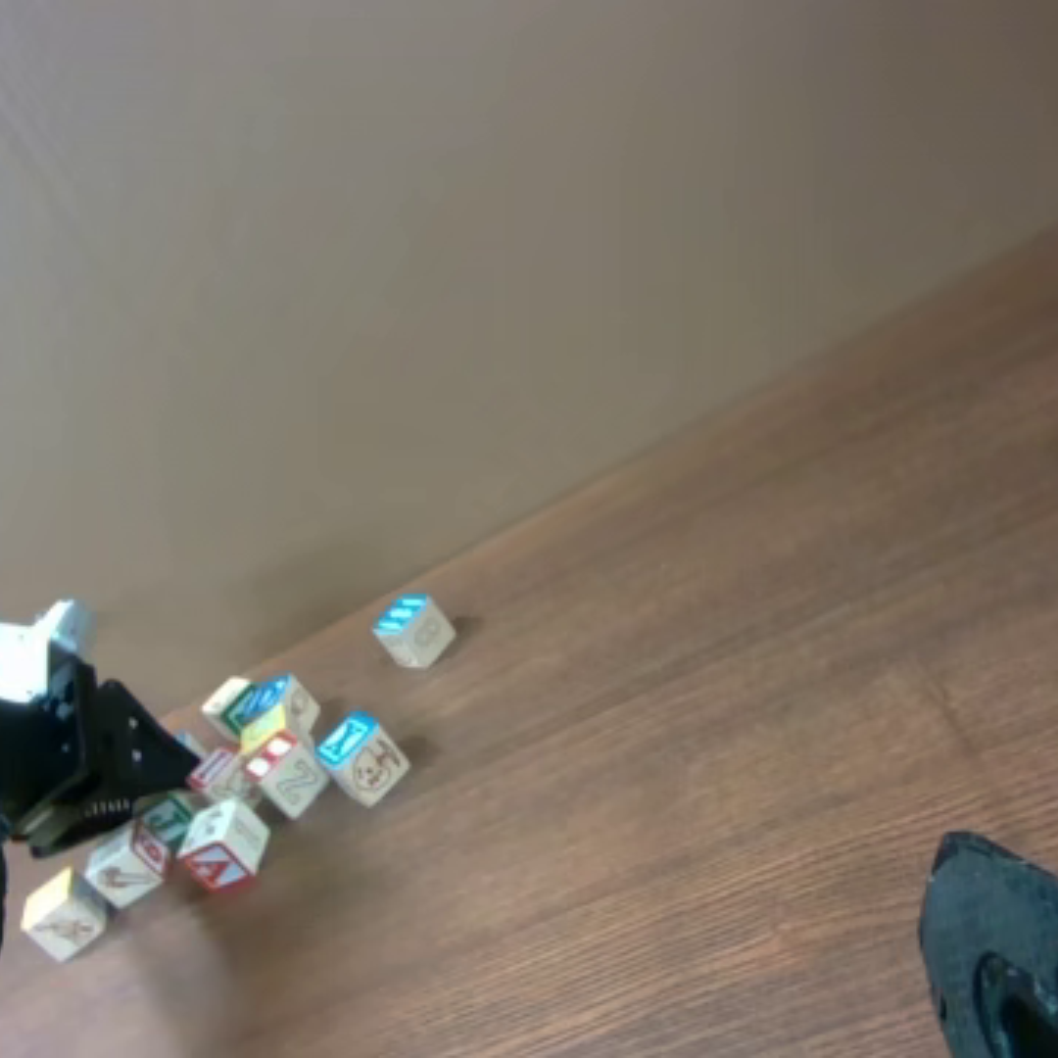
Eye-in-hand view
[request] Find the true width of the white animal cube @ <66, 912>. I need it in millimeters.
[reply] Looks like 38 mm.
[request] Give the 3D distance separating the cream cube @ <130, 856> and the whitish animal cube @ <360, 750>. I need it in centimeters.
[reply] roughly 15.5 cm
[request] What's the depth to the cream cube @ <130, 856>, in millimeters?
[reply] Roughly 511 mm.
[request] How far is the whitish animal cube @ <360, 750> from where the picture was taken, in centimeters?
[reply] It's about 45.9 cm away.
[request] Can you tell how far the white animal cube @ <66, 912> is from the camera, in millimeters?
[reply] Somewhere near 504 mm.
